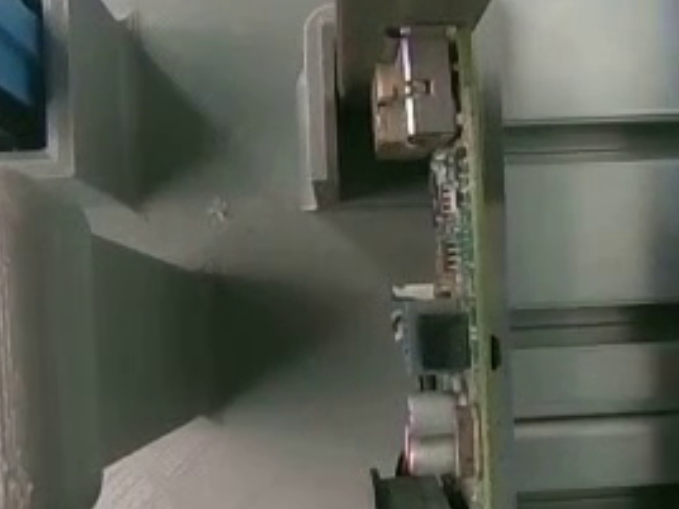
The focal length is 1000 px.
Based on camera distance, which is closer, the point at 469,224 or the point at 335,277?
the point at 469,224

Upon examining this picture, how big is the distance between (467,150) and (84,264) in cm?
6.4

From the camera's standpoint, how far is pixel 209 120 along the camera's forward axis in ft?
0.710

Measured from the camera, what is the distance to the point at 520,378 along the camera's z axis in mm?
215

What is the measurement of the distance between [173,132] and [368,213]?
4.4 centimetres

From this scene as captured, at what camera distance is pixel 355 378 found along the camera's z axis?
0.211 m

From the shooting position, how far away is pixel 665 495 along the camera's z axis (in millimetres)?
211

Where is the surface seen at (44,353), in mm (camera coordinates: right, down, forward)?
(-21, 7, 73)

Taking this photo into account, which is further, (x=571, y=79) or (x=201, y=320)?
(x=571, y=79)

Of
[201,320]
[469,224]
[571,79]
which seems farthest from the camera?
[571,79]

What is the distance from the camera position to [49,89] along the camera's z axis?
0.580 feet

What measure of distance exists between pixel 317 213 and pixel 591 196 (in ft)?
0.194

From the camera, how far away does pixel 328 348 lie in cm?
21.2

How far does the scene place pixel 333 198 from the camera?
0.199 meters

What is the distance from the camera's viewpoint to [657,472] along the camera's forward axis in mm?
211

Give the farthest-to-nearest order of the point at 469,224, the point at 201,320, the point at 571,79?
1. the point at 571,79
2. the point at 201,320
3. the point at 469,224

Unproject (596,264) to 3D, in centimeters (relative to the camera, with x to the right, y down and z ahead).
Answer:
(5.6, 0.2, 21.5)

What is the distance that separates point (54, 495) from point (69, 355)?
0.42 inches

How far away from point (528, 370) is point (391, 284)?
0.035 meters

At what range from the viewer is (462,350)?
132 millimetres

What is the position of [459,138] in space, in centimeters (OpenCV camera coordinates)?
(1.6, -1.5, 13.4)

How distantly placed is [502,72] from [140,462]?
0.114 metres
